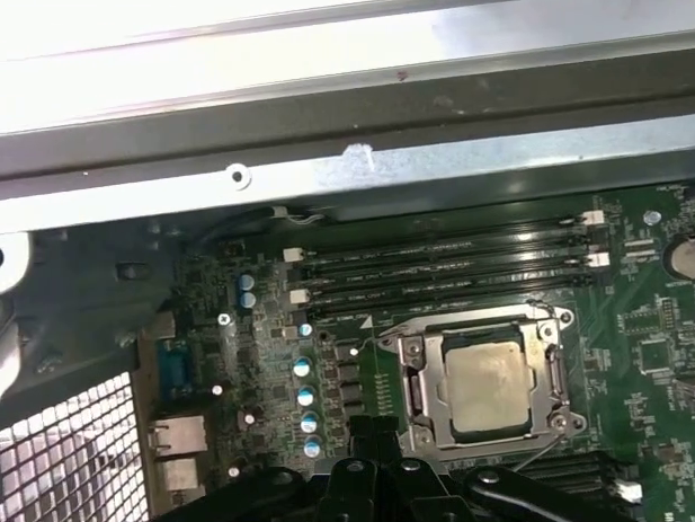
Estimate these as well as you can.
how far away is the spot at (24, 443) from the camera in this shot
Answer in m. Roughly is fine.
0.13 m
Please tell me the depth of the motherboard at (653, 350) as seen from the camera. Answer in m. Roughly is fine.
0.23 m
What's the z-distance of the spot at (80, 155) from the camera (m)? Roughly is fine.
0.08 m
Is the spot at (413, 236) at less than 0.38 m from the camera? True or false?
True
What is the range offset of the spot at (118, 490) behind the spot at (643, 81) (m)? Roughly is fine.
0.09 m
